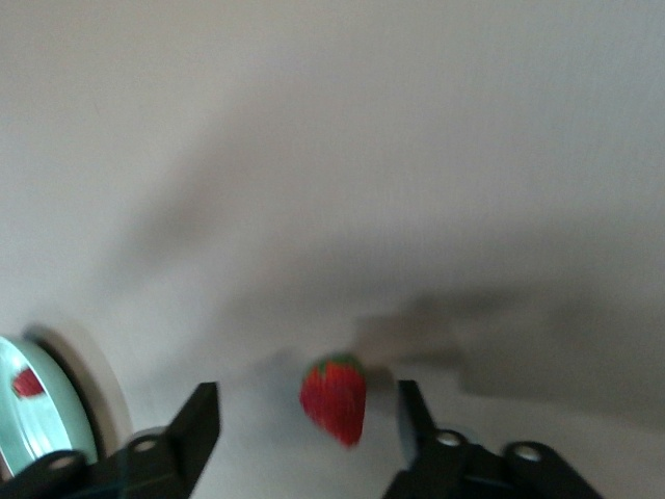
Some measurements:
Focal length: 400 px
**Work out how far the strawberry at column 334, row 400 is from the camera's viewpoint. Give it in metres. Write "absent" for anything that's not in the picture.**
0.18 m

**How far away does the spot at pixel column 74, row 179 sit from the point where this was shot? Give it in metres.**
0.31 m

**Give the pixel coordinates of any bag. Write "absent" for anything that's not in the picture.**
absent

